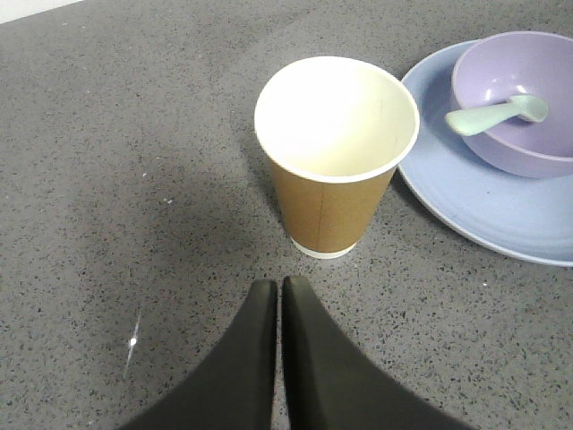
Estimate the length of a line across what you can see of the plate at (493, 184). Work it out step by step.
Real size ≈ 19.2 cm
Opposite edges: (410, 70), (551, 264)
Apparent size = √((551 − 410)² + (264 − 70)²) = 240 px
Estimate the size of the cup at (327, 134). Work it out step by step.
Real size ≈ 10.6 cm
Opposite edges: (283, 215), (367, 64)
Apparent size = √((367 − 283)² + (215 − 64)²) = 173 px
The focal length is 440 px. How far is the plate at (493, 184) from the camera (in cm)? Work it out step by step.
Depth = focal length × real size / apparent size = 440 × 19.2 / 240 = 35.2 cm
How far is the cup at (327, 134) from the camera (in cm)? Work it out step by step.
Depth = focal length × real size / apparent size = 440 × 10.6 / 173 = 27.0 cm
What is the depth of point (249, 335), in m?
0.087
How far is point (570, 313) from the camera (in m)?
0.303
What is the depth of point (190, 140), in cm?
40.1
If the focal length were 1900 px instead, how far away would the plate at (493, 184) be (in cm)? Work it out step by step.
Depth = focal length × real size / apparent size = 1900 × 19.2 / 240 = 152.0 cm
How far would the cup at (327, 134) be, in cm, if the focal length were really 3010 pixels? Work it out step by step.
Depth = focal length × real size / apparent size = 3010 × 10.6 / 173 = 184.4 cm
